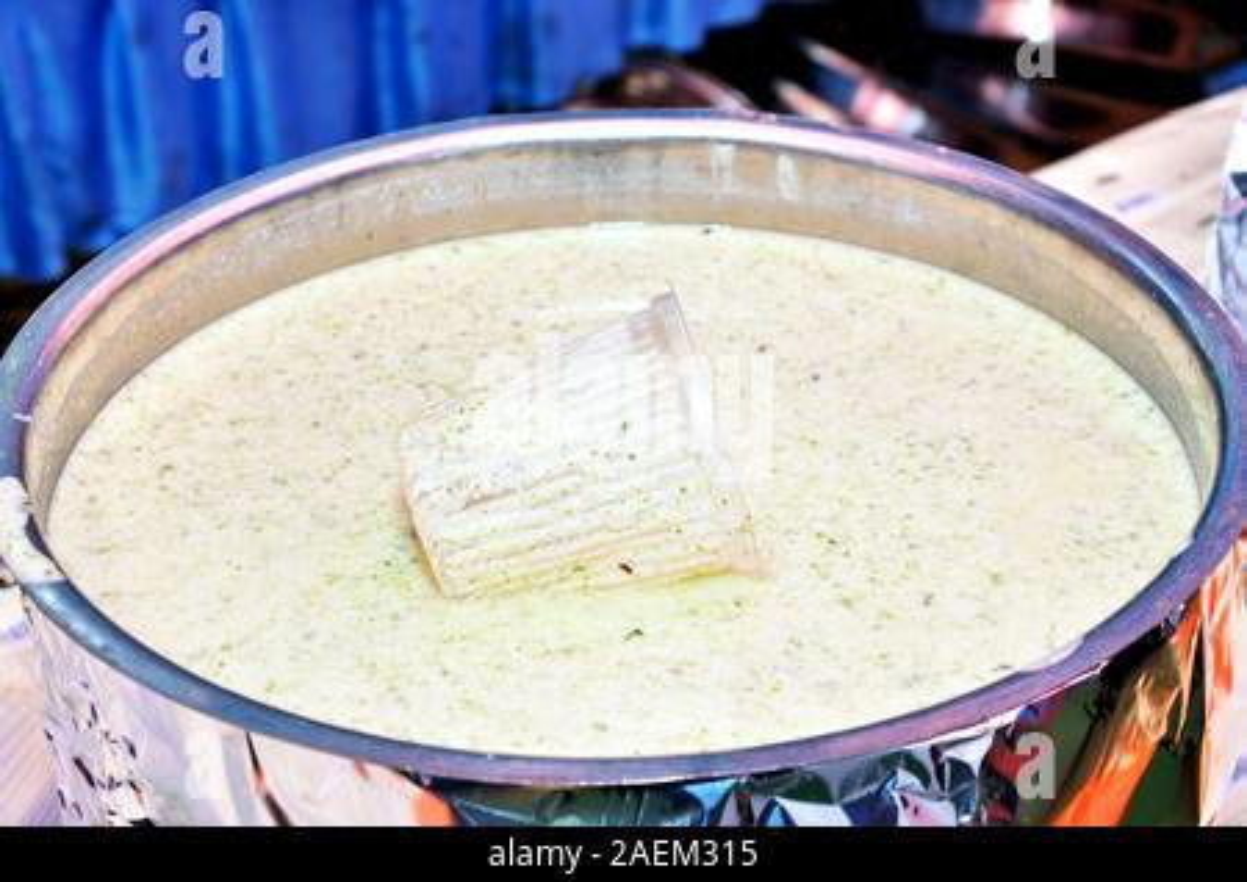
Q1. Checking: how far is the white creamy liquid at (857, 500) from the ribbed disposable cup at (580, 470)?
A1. 9.6 cm

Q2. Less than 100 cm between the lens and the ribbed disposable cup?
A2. yes

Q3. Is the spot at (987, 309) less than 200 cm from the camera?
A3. yes

